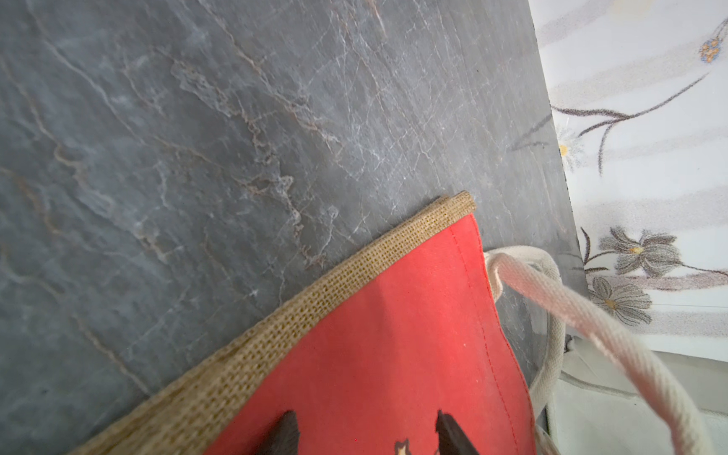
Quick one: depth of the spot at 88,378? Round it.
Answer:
The depth is 6 cm.
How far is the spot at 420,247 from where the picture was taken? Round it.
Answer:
Depth: 15 cm.
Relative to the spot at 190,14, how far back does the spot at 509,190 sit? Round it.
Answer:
Close to 17 cm.
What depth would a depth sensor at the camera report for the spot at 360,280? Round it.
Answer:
Maybe 12 cm.
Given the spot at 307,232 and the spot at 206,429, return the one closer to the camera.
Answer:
The spot at 206,429 is in front.
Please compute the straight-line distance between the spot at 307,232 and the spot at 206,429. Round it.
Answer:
That's roughly 6 cm.
